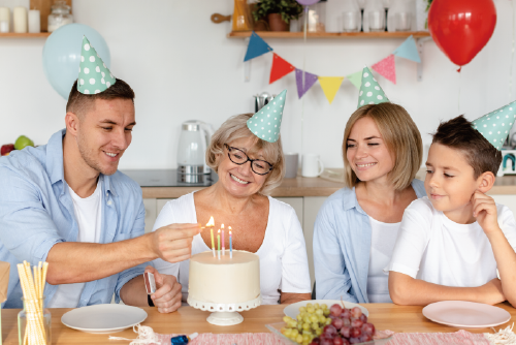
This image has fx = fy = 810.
Tell me if the light blue balloon at (69, 55) would slide into a 12 cm opening without touching the sides.
A. Yes
B. No

B

The cake stand — real length?
A. 4 cm
B. 8 cm
C. 2 cm
D. 17 cm

D

How long is the white plate at (465, 314) from one end to the other?
A. 10 cm
B. 21 cm

B

Edge to edge, how wide is the white cake?
A. 45 cm
B. 10 cm
C. 17 cm
D. 27 cm

C

Q: distance between the colorful bunting garland at (328, 81) and the cake stand at (224, 310)?
A. 53 cm
B. 187 cm
C. 99 cm
D. 354 cm

B

Along the viewing direction, how far away is the white cake?
A. 120 cm
B. 191 cm
C. 76 cm

B

